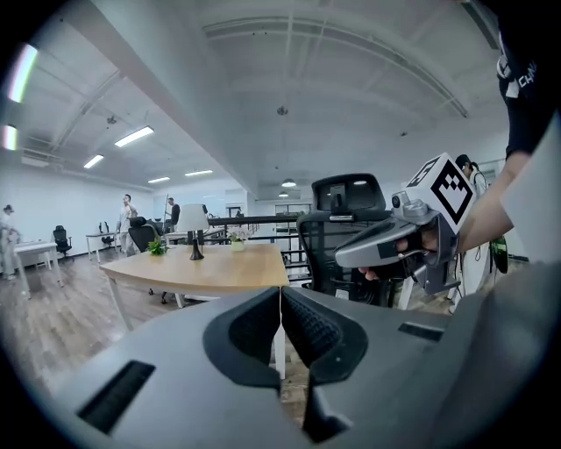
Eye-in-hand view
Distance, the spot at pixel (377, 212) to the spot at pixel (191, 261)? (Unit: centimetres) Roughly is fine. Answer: 108 centimetres.
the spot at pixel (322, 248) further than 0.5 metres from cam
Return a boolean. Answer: True
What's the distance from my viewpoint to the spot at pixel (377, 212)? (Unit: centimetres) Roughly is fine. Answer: 48 centimetres.
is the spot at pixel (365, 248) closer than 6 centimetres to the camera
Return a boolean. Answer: False
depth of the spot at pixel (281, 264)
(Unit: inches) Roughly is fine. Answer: 29 inches.
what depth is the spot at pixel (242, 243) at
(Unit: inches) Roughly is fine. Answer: 42 inches.
